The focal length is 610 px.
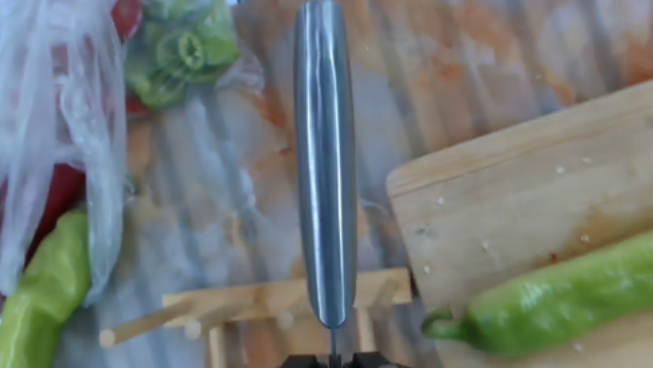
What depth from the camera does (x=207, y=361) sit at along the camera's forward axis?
1.296 ft

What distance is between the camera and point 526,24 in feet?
1.232

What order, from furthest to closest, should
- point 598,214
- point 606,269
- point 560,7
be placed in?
1. point 560,7
2. point 598,214
3. point 606,269

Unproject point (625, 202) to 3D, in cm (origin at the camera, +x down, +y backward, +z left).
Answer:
(1.0, -34.3, -17.0)

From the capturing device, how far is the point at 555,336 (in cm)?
32.9

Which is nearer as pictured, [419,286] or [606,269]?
[606,269]

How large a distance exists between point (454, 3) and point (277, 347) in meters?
0.245

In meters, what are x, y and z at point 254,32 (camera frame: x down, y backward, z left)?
(-0.099, -0.404, 0.047)

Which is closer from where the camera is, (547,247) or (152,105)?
(547,247)

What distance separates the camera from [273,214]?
0.395 meters

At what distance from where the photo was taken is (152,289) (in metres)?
0.405

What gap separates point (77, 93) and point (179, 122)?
0.292 feet

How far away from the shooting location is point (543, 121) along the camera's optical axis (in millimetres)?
354

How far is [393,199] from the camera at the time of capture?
0.367m

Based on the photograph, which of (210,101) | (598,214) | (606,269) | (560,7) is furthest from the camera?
(210,101)

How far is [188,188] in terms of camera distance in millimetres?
405

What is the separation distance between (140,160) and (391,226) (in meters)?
0.174

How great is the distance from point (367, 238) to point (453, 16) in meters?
0.149

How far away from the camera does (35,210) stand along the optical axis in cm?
35.3

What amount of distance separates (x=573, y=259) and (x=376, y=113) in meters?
0.147

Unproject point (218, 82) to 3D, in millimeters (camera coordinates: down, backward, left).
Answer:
(-66, -402, 71)

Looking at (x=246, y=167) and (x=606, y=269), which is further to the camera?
(x=246, y=167)

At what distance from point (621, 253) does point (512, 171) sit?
7.4 cm
